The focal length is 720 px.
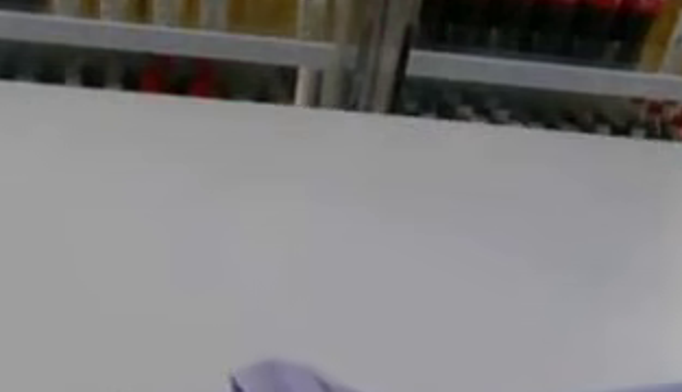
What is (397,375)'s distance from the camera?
31.7cm

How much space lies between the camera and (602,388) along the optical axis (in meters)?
0.34

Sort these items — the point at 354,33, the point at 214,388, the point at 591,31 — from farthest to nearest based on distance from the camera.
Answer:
the point at 591,31
the point at 354,33
the point at 214,388

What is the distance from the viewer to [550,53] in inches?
49.04

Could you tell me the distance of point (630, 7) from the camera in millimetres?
1240

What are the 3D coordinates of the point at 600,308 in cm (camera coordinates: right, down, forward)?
(13.7, 6.1, 40.5)

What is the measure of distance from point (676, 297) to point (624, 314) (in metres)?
0.05

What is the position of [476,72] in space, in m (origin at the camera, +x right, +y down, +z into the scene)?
(0.208, -0.194, 1.201)

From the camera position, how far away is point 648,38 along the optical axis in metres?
1.29

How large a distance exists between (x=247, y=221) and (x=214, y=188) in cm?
4.2

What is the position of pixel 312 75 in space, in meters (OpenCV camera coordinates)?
(-0.055, -0.209, 1.271)

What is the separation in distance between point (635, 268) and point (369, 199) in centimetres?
16.3

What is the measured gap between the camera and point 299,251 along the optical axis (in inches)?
15.53

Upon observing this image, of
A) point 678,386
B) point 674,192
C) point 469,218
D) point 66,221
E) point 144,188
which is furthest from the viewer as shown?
point 674,192

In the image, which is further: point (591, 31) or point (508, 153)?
point (591, 31)

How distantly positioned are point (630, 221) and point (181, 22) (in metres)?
0.76

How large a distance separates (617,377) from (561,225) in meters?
0.15

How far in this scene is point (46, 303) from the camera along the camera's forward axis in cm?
30.7

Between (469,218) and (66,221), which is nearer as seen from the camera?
(66,221)

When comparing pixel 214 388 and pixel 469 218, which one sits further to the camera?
pixel 469 218

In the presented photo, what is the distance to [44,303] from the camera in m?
0.31

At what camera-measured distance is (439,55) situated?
1.17 meters

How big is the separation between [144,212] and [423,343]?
17.1 cm
